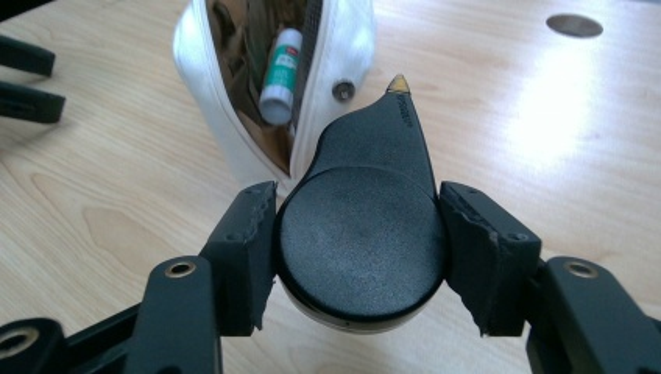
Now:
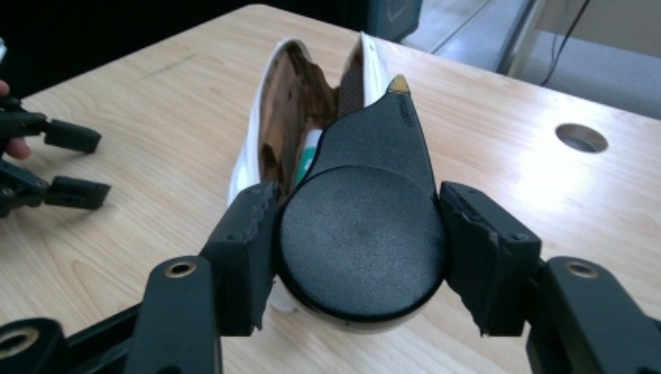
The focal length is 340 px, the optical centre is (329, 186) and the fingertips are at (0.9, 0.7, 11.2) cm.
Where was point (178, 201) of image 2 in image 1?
[144, 112]
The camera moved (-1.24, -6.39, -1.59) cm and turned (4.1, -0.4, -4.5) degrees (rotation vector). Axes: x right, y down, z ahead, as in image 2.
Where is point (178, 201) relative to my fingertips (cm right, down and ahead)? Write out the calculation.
Same point in image 1: (144, 112)
Lens distortion: small
Without the rotation = (144, 112) rotated by (-4.1, 0.4, 4.5) degrees = (155, 123)
Disparity in y = 123 − 201 = -78 px
Pixels from centre = 123 − 186 = -63 px
Depth = (focal length × move down − pixels from centre × move ahead) ÷ disparity = (340 × (-6.39) − (-63) × (-1.59)) ÷ (-78) = (-2172.6 − 100.17) ÷ (-78) = -2272.77 ÷ (-78) = 29.1 cm
Right of the camera = (x − centre x) × depth ÷ focal length = (178 − 329) × 29.1 ÷ 340 = -12.9 cm
Down from the camera = (y − centre y) × depth ÷ focal length = (201 − 186) × 29.1 ÷ 340 = 1.3 cm
Offset = (right, down, depth) − fingertips = (-12.9, 1.3, 29.1) − (0.9, 0.7, 11.2) = (-13.8, 0.6, 17.9) cm
If I closed now, would that point be between the fingertips? no
